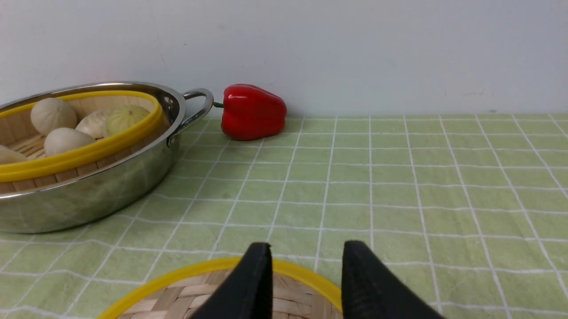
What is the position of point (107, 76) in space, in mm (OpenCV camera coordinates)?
(-271, -132, 592)

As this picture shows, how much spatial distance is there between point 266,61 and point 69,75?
0.301m

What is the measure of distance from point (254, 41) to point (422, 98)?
0.235 m

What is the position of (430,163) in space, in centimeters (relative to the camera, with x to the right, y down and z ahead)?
(15.2, -0.3, 44.5)

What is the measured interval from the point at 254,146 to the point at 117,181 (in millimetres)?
183

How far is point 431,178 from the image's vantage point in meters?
0.419

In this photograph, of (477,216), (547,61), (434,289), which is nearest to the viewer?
(434,289)

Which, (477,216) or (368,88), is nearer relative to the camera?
(477,216)

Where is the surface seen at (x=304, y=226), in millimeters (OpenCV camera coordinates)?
(11, 56, 375)

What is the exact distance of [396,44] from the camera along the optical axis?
50.3 cm

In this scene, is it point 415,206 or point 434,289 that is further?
point 415,206

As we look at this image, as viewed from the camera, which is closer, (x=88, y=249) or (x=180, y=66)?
(x=88, y=249)

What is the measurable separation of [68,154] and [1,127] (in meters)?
0.182

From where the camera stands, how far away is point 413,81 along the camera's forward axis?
1.733 ft

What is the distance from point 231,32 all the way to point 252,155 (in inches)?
6.51

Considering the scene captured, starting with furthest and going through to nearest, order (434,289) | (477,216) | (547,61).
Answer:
(547,61), (477,216), (434,289)

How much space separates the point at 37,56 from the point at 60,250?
0.355 meters

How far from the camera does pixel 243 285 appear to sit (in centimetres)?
8.9

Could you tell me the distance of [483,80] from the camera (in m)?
0.513

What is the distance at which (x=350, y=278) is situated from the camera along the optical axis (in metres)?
0.101

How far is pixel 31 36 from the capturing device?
0.569 meters

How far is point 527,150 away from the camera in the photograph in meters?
0.446

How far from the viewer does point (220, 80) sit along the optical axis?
57.0 cm
